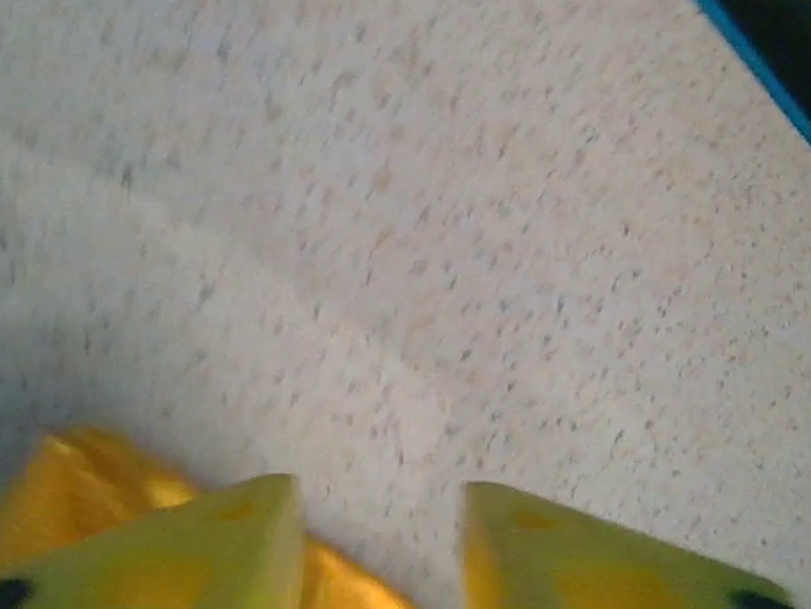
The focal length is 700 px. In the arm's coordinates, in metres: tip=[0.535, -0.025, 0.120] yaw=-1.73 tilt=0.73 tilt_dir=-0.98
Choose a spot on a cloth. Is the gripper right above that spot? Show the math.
Cloth: pixel (88, 481)
Going straight down, the gripper lands at: (163, 394)
Gap right in the picture: about -0.019 m
Gap up in the picture: about -0.019 m
Picture right, in the arm's axes = (cos(yaw), sin(yaw)) = (cos(-1.73), sin(-1.73)) = (-0.159, -0.987)
Picture up, in the arm's axes = (-sin(yaw), cos(yaw)) = (0.987, -0.159)
Move = gap right * picture right + gap up * picture up = -0.019 * (-0.159, -0.987) + (-0.019) * (0.987, -0.159) = (-0.016, 0.022) m
Target = tip + move = (0.535, -0.025) + (-0.016, 0.022) = (0.519, -0.003) m
Length of the move = sqrt((-0.016)^2 + 0.022^2) = 0.027 m
Lined up (within 0.02 m)? 0.027 >= 0.02, so no
